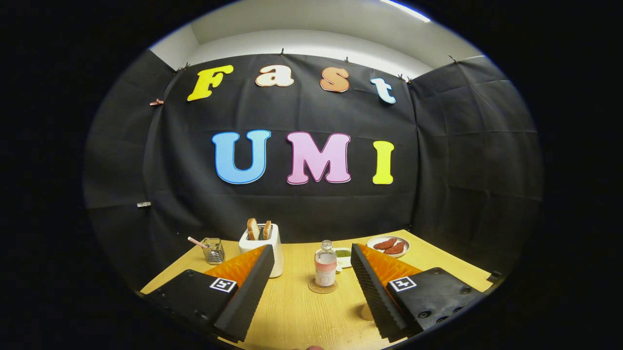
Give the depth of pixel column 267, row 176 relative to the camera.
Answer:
76.1 cm
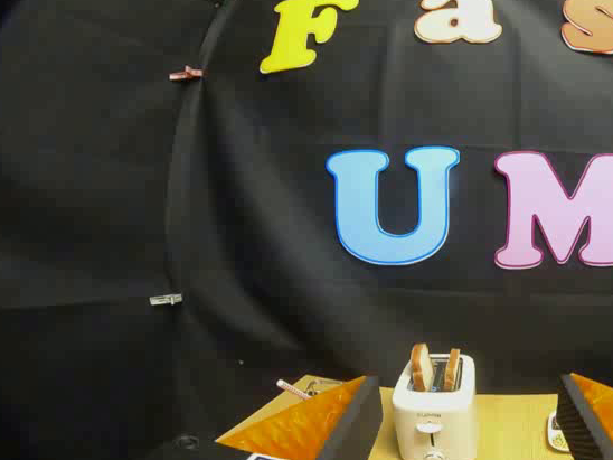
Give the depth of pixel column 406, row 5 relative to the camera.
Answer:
84.1 cm
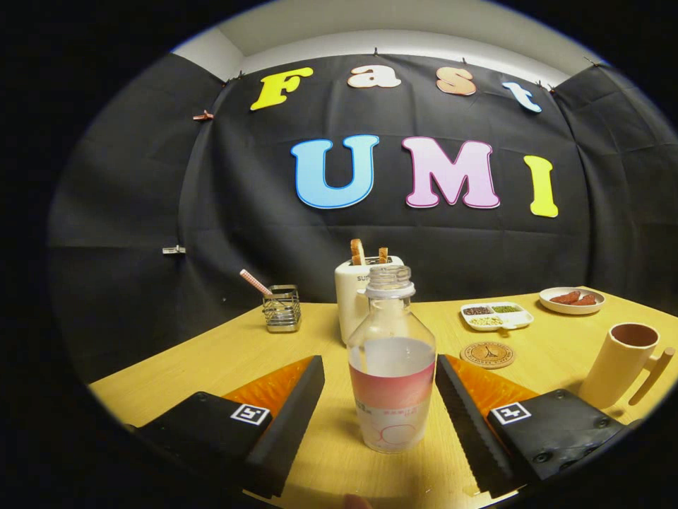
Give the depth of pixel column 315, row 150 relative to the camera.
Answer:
75.4 cm
